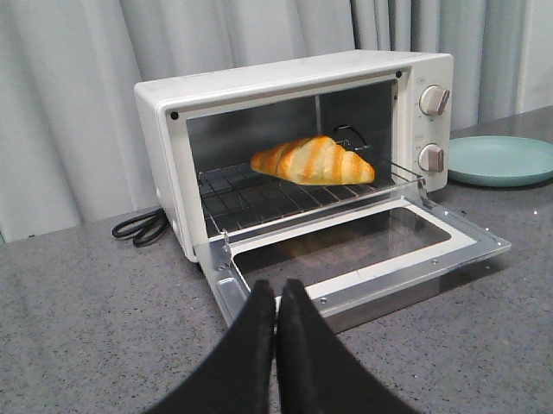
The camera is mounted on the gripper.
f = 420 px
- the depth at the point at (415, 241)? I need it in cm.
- approx. 50.3 centimetres
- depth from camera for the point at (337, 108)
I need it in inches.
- approx. 25.9 inches
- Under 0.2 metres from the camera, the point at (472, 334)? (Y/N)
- N
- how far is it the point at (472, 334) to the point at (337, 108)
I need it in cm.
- approx. 39.4 centimetres
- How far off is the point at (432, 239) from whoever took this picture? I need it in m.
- approx. 0.484 metres
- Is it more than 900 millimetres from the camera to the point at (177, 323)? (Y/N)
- N
